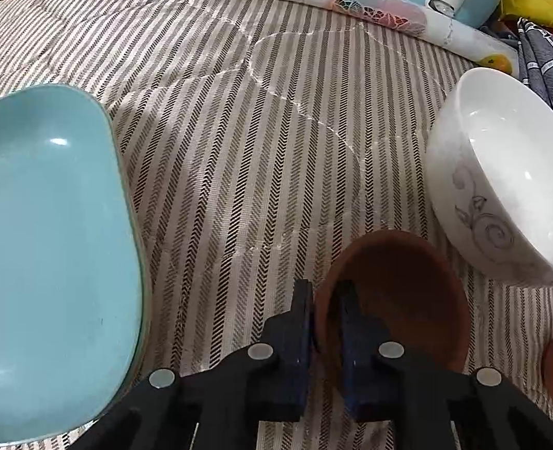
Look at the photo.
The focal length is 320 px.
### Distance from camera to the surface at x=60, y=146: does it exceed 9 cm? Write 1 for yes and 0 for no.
1

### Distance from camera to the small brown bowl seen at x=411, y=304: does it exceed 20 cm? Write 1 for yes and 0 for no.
0

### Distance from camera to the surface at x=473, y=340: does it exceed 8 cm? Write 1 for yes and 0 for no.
1

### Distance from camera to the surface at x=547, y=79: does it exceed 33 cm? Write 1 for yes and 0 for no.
0

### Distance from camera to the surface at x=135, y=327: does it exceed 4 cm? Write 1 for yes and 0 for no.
1

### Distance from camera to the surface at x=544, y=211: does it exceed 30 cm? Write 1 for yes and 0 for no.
0

